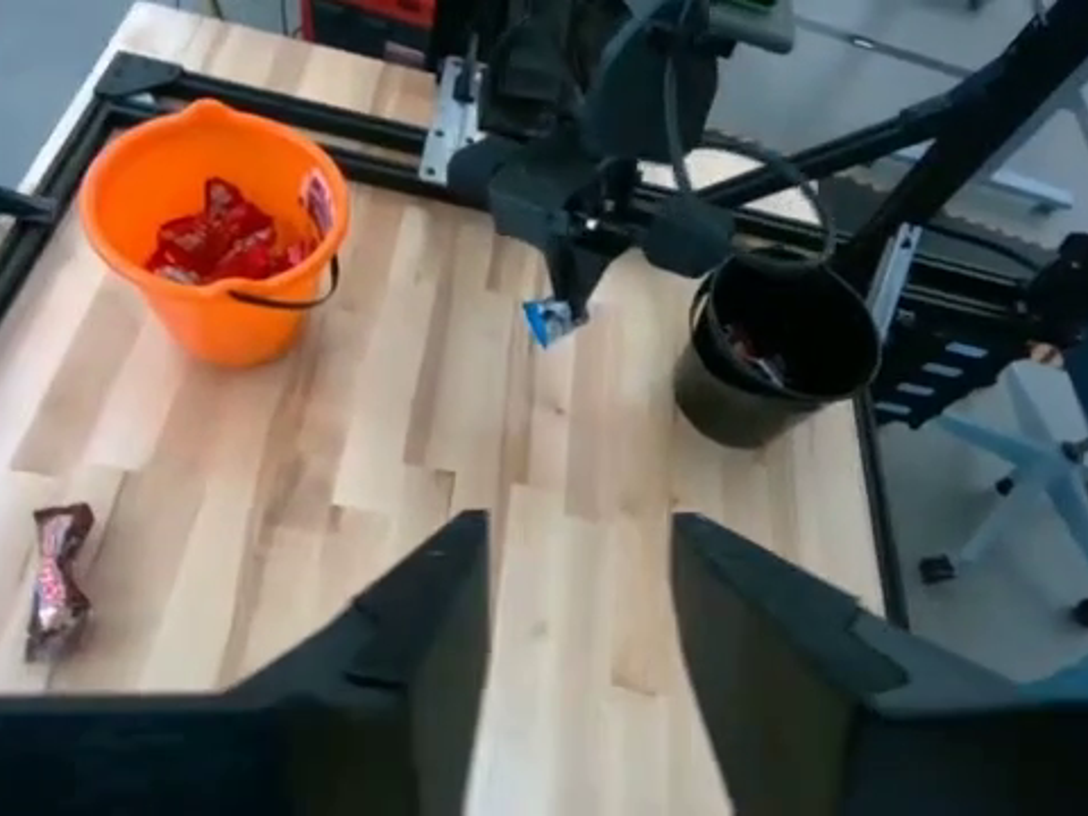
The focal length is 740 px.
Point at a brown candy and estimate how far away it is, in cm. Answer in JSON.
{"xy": [64, 522], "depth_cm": 46.8}
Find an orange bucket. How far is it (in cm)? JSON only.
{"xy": [234, 318], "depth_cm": 49.1}
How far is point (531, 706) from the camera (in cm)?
50.0
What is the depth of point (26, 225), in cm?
58.1
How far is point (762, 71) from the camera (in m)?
2.546
